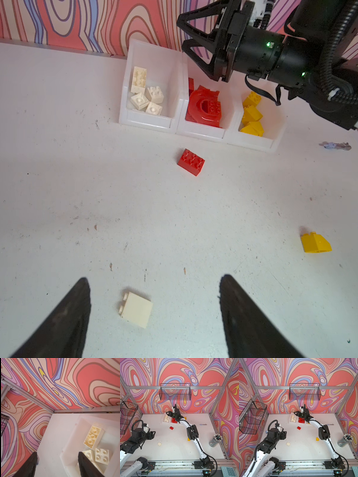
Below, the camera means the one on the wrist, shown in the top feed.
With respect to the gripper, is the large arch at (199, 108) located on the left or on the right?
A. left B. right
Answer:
B
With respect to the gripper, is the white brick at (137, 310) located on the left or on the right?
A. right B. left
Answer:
B
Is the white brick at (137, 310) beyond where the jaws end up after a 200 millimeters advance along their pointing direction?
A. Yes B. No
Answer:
B
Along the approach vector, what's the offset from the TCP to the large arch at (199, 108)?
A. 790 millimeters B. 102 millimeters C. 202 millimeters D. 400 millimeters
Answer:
D
